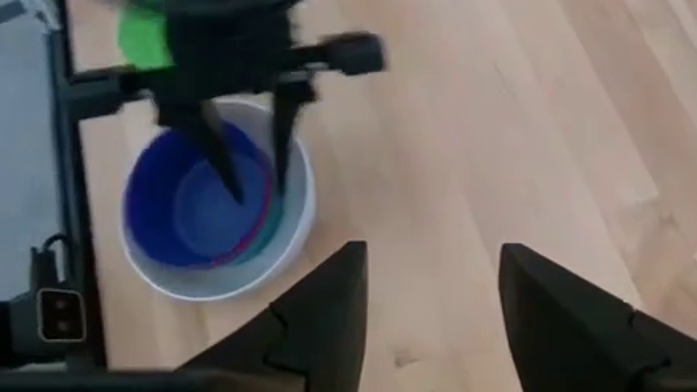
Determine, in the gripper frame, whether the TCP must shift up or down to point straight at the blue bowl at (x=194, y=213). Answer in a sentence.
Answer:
The gripper should go down.
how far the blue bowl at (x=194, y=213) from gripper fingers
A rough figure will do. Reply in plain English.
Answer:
Distance from the fingertips to the blue bowl at (x=194, y=213): 15 inches.
